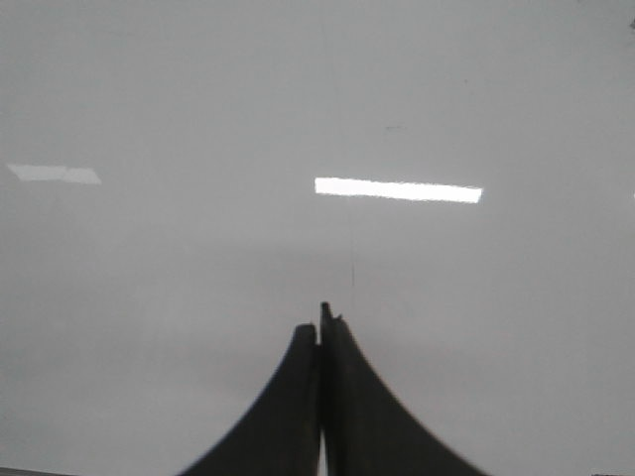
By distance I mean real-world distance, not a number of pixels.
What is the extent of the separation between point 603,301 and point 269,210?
8.48 inches

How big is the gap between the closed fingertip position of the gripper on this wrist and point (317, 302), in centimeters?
20.0

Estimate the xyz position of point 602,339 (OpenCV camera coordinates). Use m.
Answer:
(0.178, 0.070, 0.304)

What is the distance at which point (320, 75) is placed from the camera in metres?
0.314

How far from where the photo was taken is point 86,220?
328 mm

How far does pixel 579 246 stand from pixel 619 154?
0.201 ft

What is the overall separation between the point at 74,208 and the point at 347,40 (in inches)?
8.30

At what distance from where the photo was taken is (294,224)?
0.316 meters

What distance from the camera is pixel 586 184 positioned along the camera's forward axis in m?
0.303

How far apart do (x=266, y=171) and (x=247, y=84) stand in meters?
0.057

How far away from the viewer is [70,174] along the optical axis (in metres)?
0.328

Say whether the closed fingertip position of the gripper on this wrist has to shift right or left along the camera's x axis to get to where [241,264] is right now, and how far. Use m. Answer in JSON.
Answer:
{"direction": "left", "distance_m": 0.051}

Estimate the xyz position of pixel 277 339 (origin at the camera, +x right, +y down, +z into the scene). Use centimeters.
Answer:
(-2.4, 7.4, 31.9)

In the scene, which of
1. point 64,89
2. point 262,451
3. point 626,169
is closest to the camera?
point 262,451

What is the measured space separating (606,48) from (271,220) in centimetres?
23.3

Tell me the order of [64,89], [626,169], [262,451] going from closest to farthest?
[262,451] < [626,169] < [64,89]

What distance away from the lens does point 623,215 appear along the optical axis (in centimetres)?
30.2

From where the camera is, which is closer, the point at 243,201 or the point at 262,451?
the point at 262,451

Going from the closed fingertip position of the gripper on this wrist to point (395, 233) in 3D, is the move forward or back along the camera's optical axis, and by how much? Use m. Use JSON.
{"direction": "forward", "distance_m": 0.195}

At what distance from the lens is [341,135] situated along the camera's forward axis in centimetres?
31.4

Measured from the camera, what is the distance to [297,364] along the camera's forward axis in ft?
0.302

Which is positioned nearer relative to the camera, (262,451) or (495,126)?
(262,451)

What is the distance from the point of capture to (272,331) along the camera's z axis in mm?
319

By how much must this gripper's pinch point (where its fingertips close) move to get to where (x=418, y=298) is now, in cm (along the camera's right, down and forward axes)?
(6.3, 1.4, 19.4)

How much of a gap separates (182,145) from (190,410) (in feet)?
0.573

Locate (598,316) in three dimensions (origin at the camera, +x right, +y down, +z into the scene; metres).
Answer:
(0.175, 0.056, 0.304)

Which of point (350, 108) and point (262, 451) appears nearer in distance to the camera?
point (262, 451)
